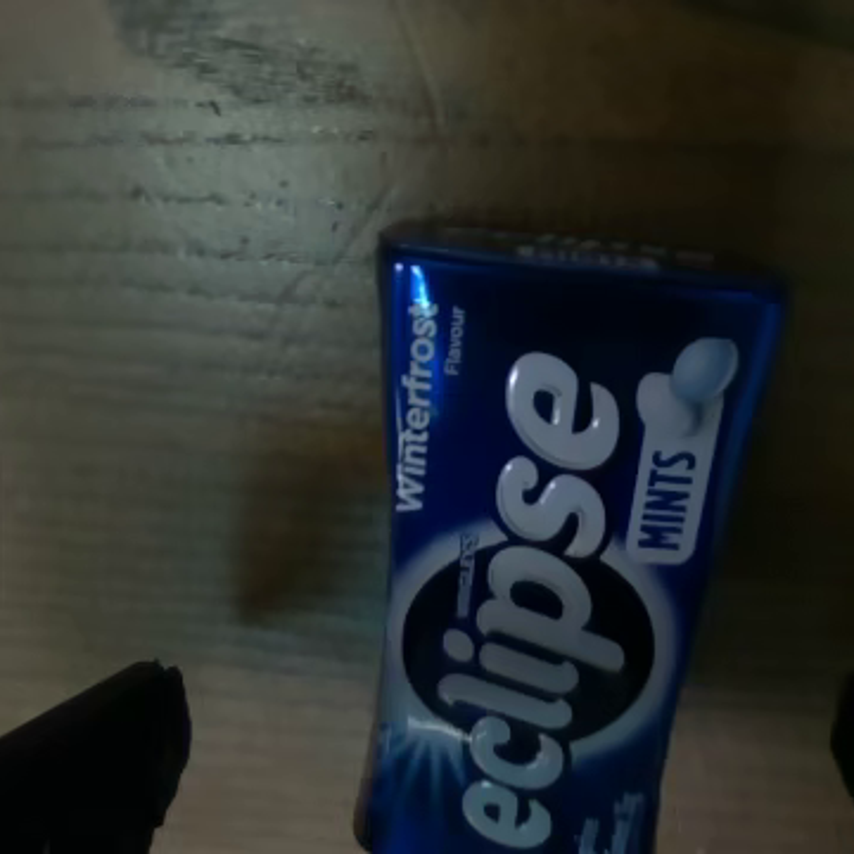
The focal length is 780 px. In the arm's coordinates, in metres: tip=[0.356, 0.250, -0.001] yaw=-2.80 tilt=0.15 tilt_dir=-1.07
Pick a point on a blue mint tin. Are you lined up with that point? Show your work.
Blue mint tin: at (572, 591)
Spot straight below the gripper: (522, 673)
Gap right in the image ≈ 0.005 m
Gap up in the image ≈ 0.022 m
Image right, in the arm's axes = (cos(yaw), sin(yaw)) = (cos(-2.80), sin(-2.80)) = (-0.942, -0.335)
Image up, in the arm's axes = (-sin(yaw), cos(yaw)) = (0.335, -0.942)
Move = gap right · image right + gap up · image up = 0.005 · (-0.942, -0.335) + 0.022 · (0.335, -0.942) = (0.003, -0.022) m
Target = tip + move = (0.356, 0.250) + (0.003, -0.022) = (0.359, 0.228) m
Length of the move = √(0.003² + (-0.022)²) = 0.022 m
Lined up (within 0.02 m)? 0.022 ≥ 0.02, so no
